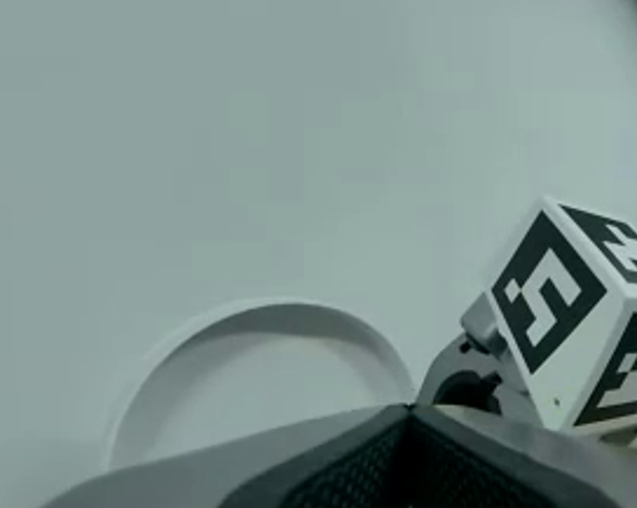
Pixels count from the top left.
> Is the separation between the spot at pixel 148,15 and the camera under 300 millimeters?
No.
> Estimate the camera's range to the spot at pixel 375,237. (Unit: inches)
Approximately 24.4 inches.
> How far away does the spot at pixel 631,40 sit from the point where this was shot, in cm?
Approximately 99.8 centimeters.
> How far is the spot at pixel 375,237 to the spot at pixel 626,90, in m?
Approximately 1.345 meters.
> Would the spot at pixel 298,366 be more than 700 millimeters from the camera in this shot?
No.
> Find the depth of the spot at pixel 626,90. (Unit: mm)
Approximately 997 millimeters.
